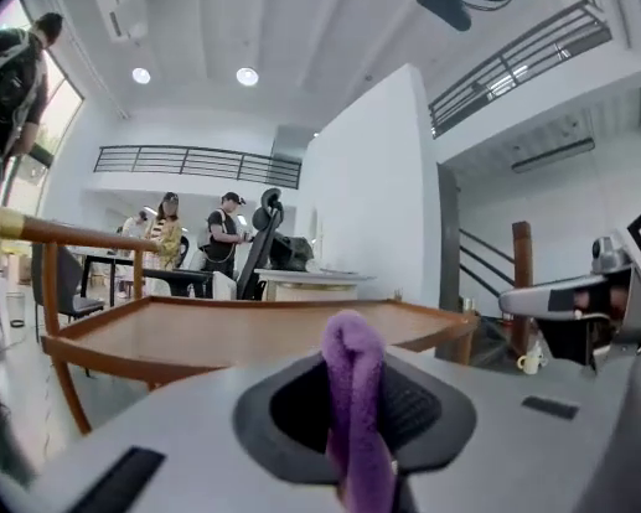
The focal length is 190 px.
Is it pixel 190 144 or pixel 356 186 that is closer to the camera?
pixel 356 186

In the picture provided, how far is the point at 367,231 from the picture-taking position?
3.512 ft

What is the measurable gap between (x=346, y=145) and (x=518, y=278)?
1950mm

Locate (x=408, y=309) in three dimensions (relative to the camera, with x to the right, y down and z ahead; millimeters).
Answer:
(200, 124, 392)

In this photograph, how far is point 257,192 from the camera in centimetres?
382.8

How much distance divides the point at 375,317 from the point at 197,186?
439.9 centimetres

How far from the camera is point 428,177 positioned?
679mm

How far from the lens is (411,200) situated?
0.729 metres

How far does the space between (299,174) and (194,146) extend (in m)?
2.529

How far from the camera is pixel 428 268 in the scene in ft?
2.135

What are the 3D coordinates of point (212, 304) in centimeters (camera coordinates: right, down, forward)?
(-21.3, 9.3, 34.5)

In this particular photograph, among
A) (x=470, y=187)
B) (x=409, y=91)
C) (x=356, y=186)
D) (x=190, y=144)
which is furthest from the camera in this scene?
(x=190, y=144)

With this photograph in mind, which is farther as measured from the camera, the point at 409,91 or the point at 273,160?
the point at 273,160

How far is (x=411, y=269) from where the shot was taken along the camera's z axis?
2.304 ft

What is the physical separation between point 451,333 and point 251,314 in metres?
0.346

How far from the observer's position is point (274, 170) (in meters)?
4.104

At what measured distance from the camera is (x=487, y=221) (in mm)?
2161

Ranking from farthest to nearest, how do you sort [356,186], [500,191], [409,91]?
1. [500,191]
2. [356,186]
3. [409,91]

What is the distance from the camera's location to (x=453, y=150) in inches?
68.77

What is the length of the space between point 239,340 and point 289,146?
557.5 centimetres

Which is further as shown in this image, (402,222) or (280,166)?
(280,166)

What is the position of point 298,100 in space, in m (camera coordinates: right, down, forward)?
(-0.695, -3.995, 4.030)

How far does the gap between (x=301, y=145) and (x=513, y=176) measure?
4929mm
